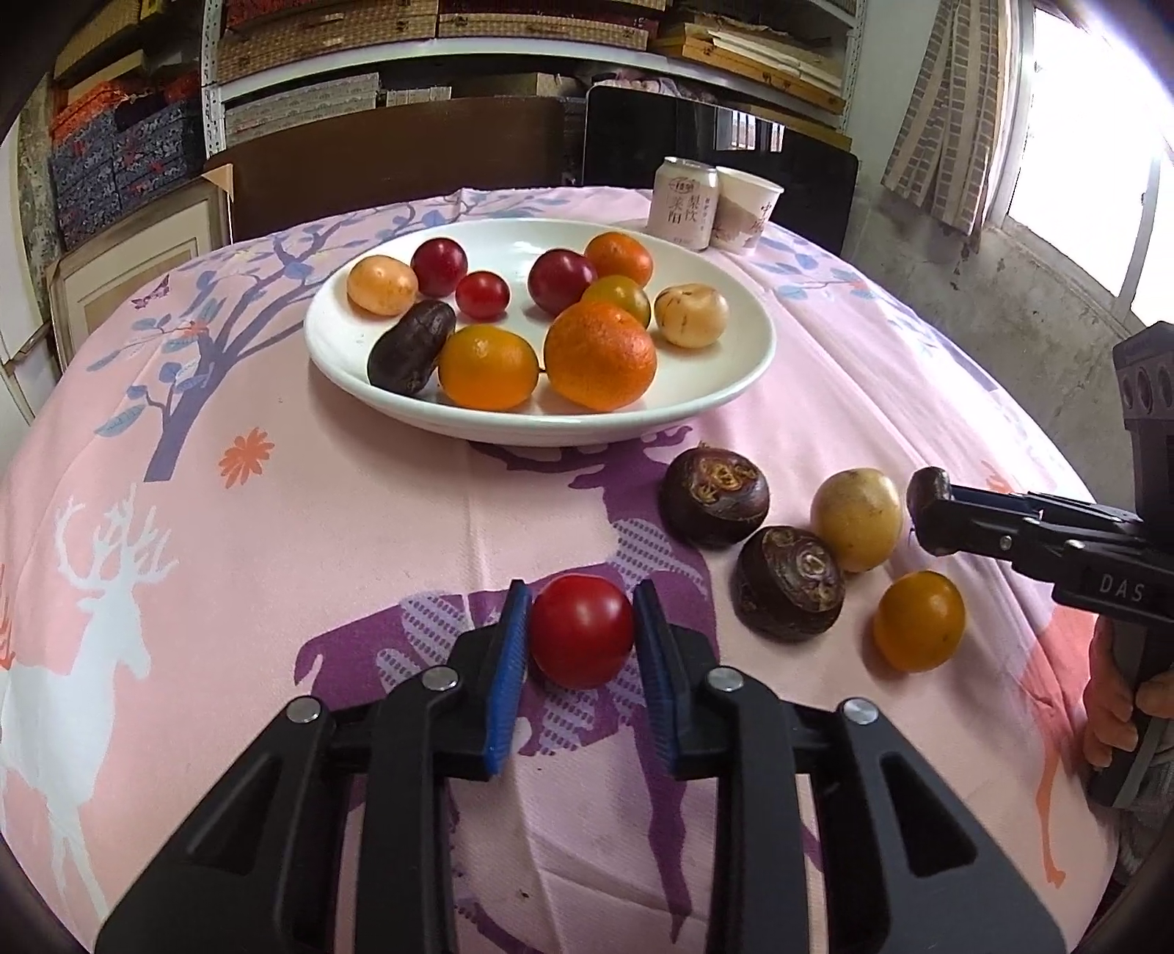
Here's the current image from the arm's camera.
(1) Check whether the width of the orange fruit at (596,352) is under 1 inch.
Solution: No
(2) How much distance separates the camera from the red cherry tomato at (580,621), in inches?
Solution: Somewhere near 4.3 inches.
